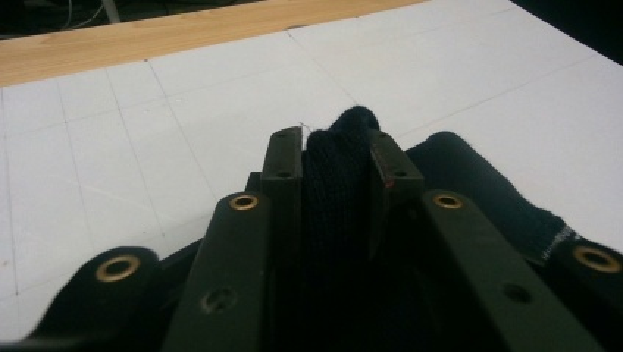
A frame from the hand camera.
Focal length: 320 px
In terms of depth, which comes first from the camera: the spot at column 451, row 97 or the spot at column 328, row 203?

spot at column 328, row 203

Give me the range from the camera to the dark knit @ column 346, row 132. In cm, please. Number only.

10.6

